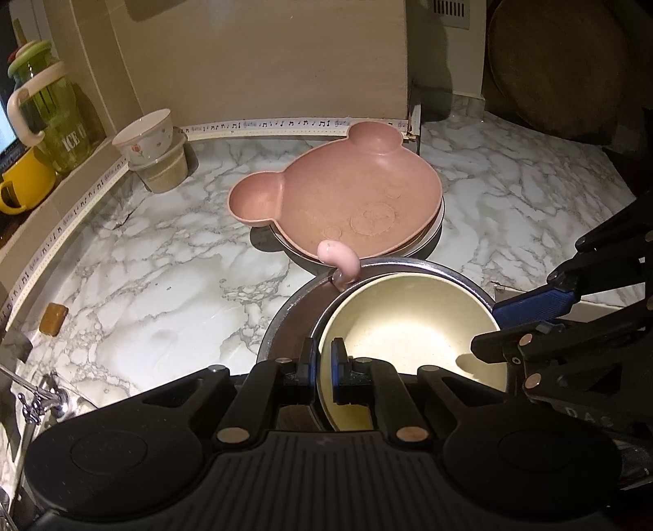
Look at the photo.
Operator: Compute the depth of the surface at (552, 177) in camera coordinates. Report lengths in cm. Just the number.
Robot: 39.4
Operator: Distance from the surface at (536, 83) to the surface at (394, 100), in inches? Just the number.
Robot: 14.7
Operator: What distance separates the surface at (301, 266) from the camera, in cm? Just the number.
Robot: 32.6
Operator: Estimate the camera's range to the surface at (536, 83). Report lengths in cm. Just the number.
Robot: 41.4
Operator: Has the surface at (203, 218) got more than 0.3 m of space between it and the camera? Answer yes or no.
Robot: yes
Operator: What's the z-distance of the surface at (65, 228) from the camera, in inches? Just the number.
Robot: 14.1
